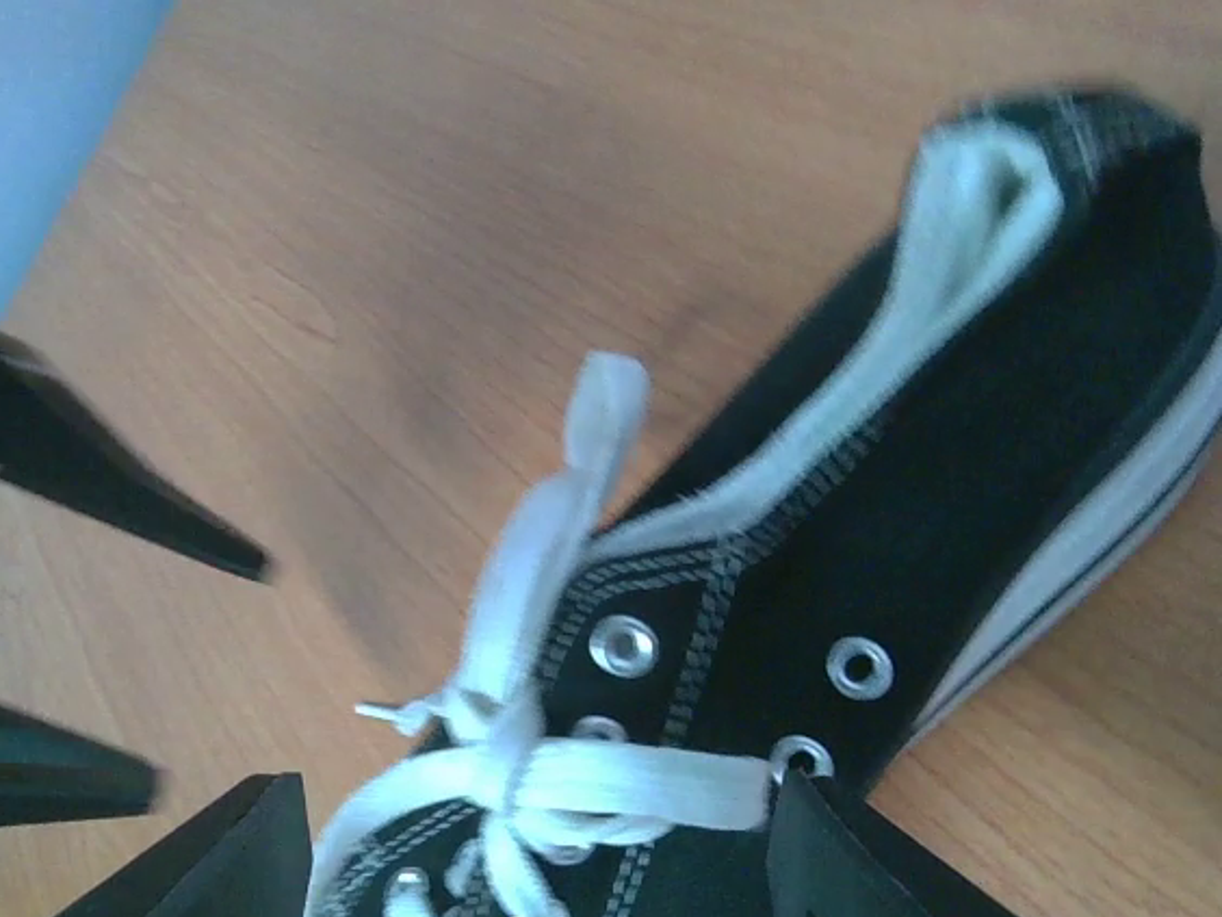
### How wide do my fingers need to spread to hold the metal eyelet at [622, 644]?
0.4in

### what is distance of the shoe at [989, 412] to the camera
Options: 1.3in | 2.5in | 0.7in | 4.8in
4.8in

